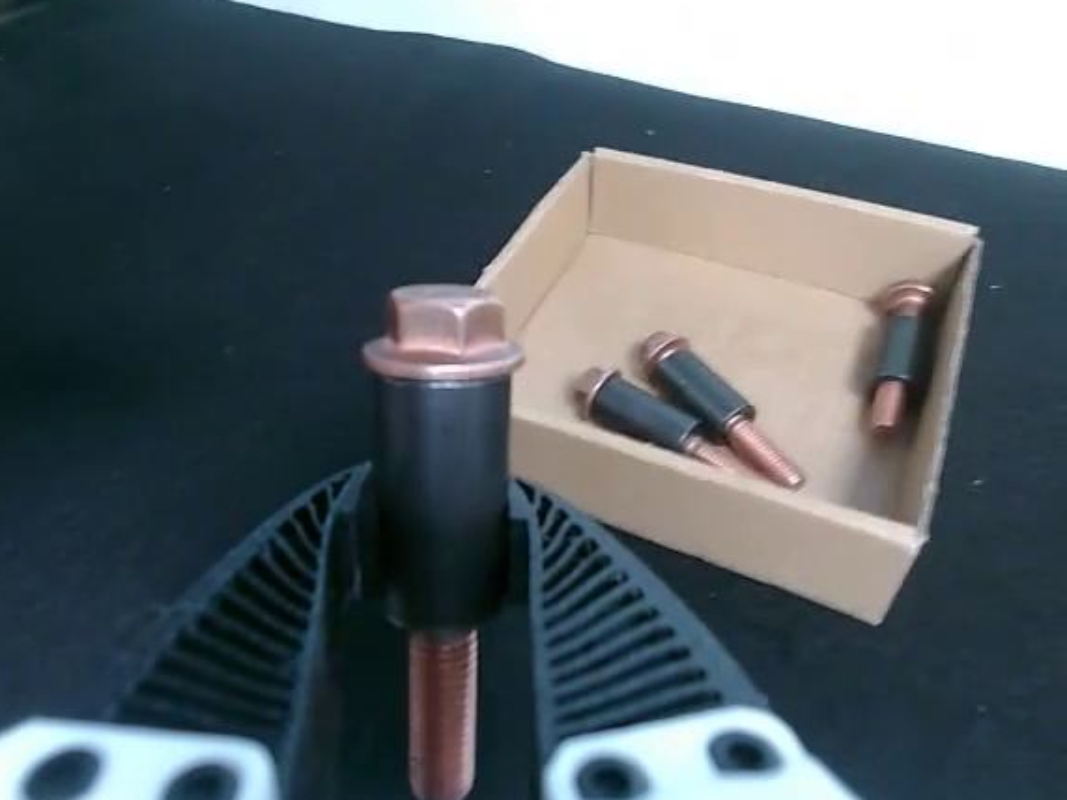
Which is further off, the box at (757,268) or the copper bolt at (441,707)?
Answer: the box
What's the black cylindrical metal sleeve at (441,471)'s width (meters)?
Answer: roughly 0.019 meters
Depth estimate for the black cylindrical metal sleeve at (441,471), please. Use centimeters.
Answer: roughly 11.9 centimeters
